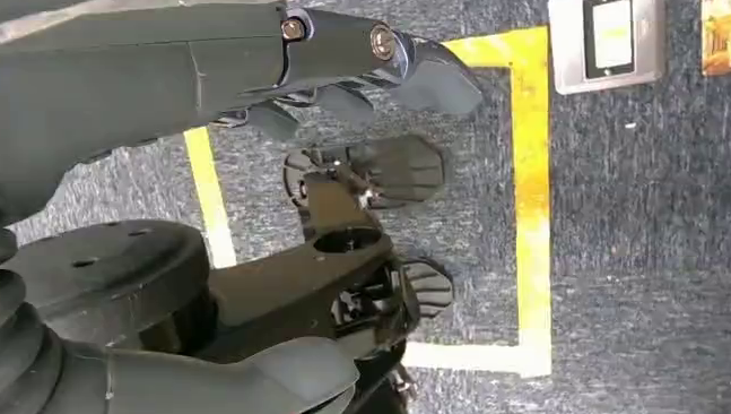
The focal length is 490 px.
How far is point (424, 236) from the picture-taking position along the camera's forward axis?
0.692 metres

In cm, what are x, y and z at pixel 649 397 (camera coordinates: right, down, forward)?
(39.6, 26.6, 67.1)

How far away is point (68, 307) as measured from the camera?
6.45 inches

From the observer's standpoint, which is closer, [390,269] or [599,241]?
[390,269]

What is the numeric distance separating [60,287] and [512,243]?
578 millimetres

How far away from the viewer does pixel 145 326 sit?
181mm

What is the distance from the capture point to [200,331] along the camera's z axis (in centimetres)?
20.7

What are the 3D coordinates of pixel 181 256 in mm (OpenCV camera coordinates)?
(-78, 21, 201)

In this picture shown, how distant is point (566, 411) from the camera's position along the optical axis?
28.03 inches

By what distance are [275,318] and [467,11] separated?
1.600 feet

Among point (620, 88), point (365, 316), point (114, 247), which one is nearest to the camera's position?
point (114, 247)

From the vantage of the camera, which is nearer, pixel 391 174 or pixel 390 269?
pixel 390 269

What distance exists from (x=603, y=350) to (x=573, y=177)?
25.2 cm

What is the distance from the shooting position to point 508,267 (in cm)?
67.1

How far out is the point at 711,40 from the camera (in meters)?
0.534

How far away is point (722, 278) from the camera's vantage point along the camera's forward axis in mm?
602

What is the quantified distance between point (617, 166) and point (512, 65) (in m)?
0.178

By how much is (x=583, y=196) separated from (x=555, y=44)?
0.188 meters

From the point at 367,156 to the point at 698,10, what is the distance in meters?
0.406

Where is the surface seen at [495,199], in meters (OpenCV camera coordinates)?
(0.172, -0.009, 0.648)

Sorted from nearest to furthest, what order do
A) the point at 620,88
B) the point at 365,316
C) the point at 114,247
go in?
the point at 114,247
the point at 365,316
the point at 620,88

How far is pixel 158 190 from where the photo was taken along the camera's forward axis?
2.637 feet
